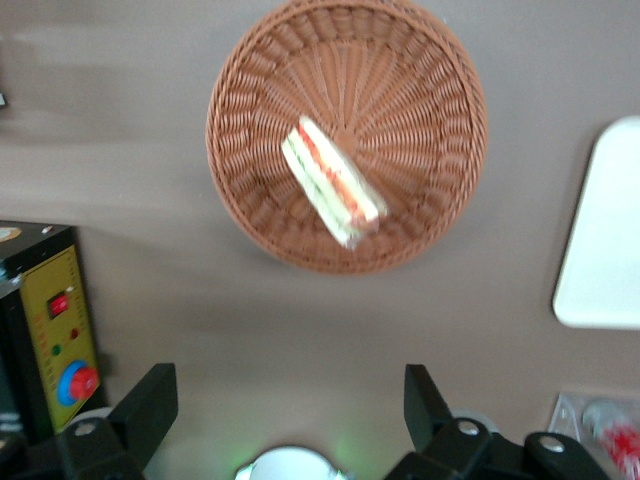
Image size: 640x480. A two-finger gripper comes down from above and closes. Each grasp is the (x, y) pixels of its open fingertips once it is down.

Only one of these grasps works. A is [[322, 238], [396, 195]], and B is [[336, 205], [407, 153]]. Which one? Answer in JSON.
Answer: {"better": "A", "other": "finger_hits_object"}

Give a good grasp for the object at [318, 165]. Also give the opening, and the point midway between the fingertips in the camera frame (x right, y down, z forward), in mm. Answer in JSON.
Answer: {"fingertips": [[318, 226], [378, 184]], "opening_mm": 73, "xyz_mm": [25, -39, 386]}

